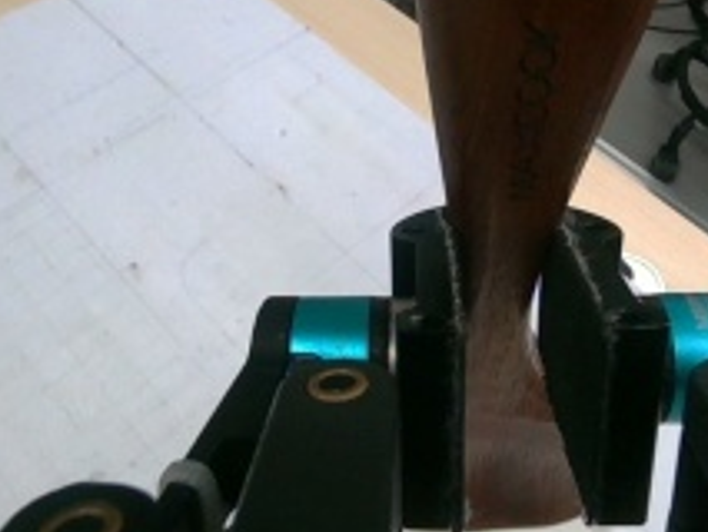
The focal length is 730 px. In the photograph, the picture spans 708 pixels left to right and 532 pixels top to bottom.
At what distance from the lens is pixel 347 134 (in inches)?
22.53

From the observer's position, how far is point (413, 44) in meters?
0.637

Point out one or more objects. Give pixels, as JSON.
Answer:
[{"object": "wooden spoon", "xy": [536, 94]}]

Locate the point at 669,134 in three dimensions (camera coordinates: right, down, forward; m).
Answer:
(0.590, -0.245, 1.289)

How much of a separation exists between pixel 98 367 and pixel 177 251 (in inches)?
3.74

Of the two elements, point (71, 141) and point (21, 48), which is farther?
point (21, 48)

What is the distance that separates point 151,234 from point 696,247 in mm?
394

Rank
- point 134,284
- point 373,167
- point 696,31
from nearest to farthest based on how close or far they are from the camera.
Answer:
point 134,284, point 373,167, point 696,31

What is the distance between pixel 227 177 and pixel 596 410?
0.501 metres

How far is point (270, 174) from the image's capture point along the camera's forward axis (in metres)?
0.555

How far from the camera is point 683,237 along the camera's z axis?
0.511 meters

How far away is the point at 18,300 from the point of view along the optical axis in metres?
0.510

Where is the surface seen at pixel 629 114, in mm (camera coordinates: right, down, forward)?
(566, -310, 1421)

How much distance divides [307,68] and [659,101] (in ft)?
3.535

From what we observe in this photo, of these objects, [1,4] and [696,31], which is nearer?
[1,4]

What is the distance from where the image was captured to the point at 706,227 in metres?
1.261

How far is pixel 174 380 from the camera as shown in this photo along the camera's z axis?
0.472 metres

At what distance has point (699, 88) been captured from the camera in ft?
4.694
